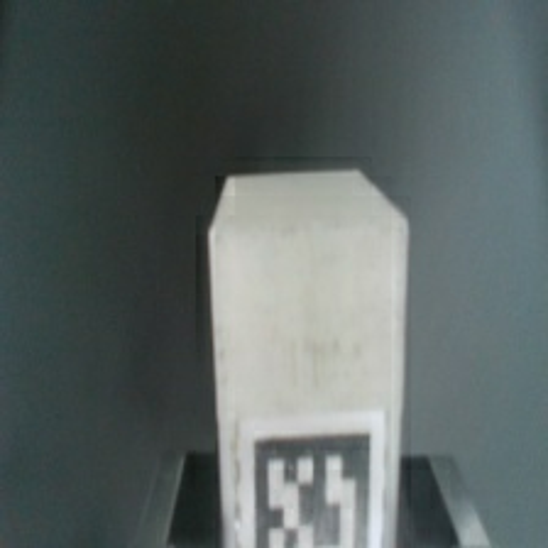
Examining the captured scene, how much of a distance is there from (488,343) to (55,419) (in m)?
0.145

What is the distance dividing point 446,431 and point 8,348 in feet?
0.478

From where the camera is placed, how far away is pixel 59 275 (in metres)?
0.120

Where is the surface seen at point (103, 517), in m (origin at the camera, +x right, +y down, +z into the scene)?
(-0.059, 0.048, 0.132)

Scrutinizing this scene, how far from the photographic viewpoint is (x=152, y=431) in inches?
5.06

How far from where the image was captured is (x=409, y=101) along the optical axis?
0.118 m

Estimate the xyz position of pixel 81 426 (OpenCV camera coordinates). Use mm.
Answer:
(-64, 29, 127)

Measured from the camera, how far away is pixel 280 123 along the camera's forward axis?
4.62 inches

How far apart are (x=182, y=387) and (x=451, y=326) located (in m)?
0.090

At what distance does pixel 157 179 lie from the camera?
4.63 inches

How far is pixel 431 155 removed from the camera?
0.121 meters

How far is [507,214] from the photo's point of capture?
125mm

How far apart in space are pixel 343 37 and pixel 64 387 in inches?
4.21

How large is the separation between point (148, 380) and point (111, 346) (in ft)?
0.042

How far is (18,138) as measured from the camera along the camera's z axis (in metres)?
0.114

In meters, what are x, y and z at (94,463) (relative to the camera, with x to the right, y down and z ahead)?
(-0.061, 0.036, 0.129)

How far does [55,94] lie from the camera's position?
113mm

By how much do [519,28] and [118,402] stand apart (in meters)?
0.141
